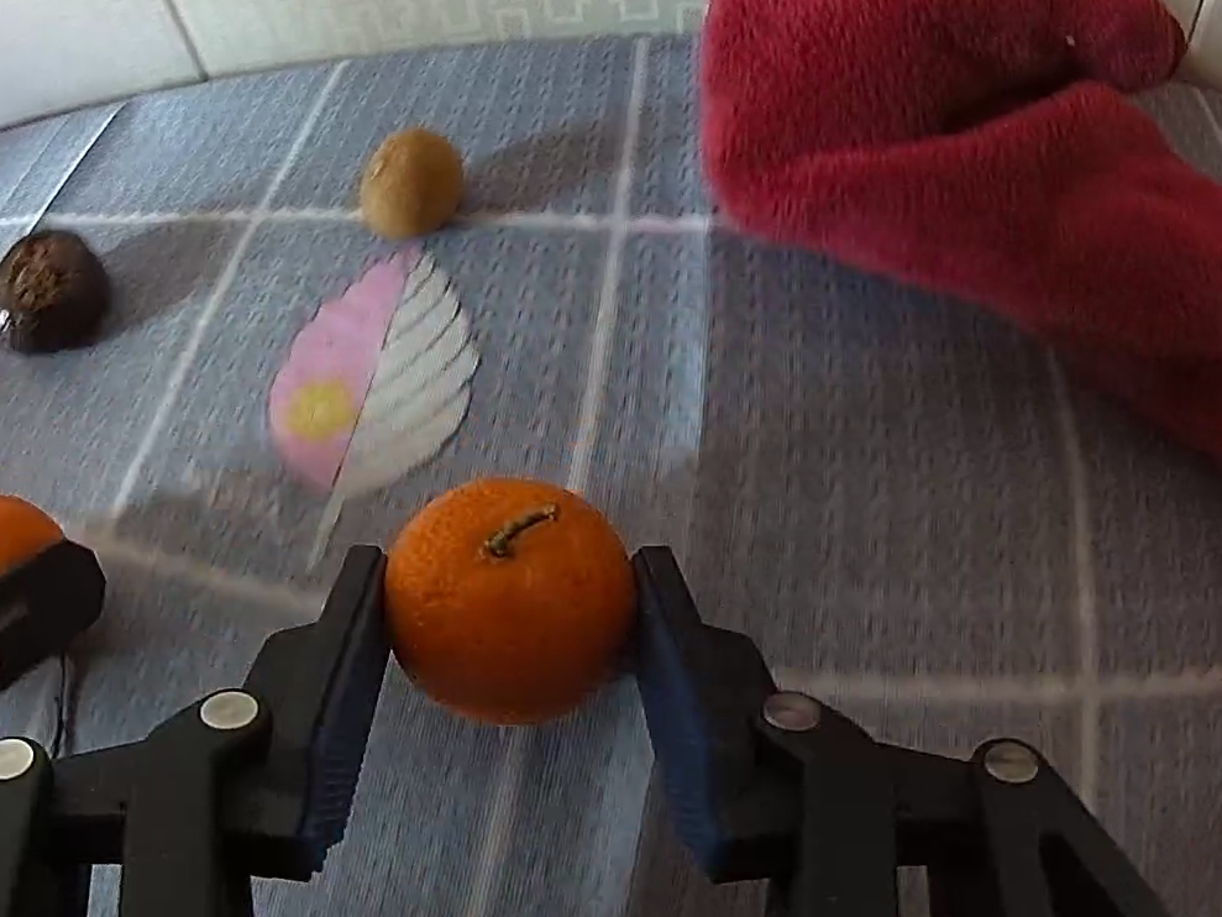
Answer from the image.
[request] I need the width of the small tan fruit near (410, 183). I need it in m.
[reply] Probably around 0.025 m.
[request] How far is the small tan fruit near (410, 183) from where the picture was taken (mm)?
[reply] The camera is 177 mm from the small tan fruit near (410, 183).
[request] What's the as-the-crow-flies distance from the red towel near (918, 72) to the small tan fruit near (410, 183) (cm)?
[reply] About 11.6 cm.
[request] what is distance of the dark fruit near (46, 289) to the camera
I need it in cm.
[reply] It's about 18.2 cm away.
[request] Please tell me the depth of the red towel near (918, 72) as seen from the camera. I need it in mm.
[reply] Somewhere near 121 mm.
